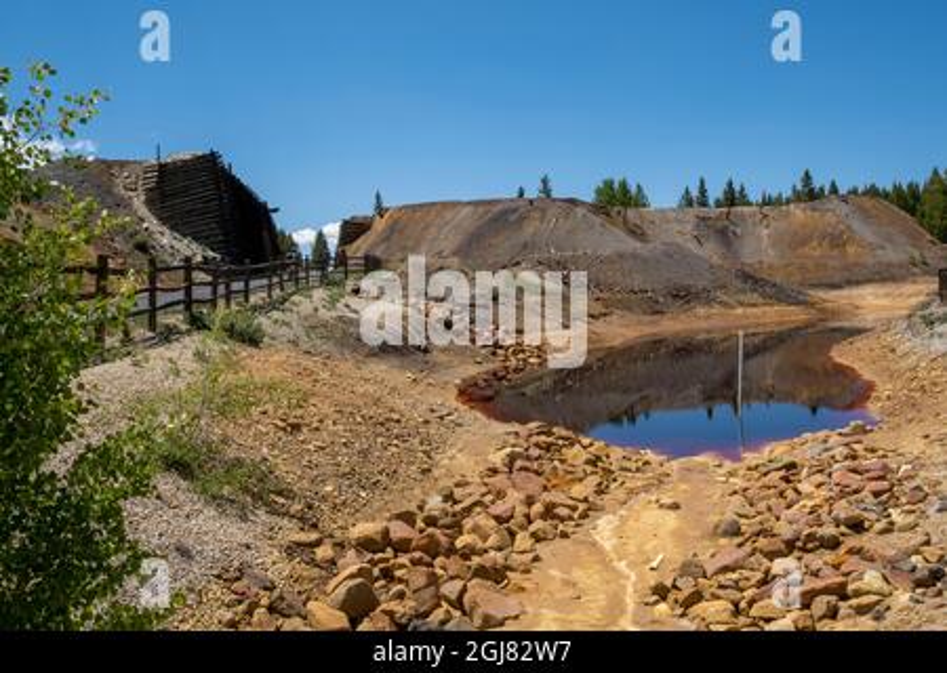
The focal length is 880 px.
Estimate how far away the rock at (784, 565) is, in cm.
1095.3
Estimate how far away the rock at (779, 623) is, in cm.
946.1
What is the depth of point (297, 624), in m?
9.891
